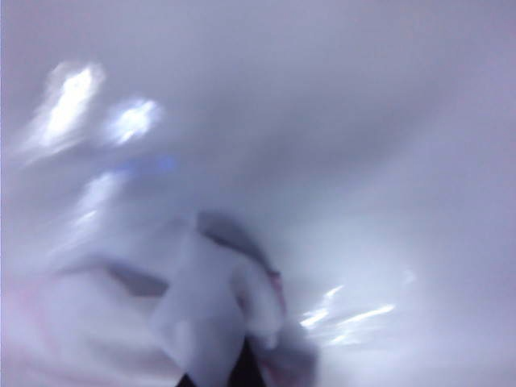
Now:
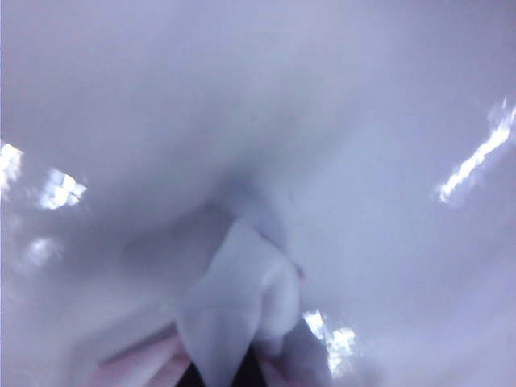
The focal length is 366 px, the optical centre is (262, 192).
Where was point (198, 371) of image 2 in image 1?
on the gripper
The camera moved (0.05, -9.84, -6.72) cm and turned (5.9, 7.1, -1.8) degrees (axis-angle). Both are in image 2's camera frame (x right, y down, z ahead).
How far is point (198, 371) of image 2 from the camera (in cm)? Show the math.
Same point in image 1: it moves with the camera, so can't triangulate
Depth by eye ≈ 7.9 cm
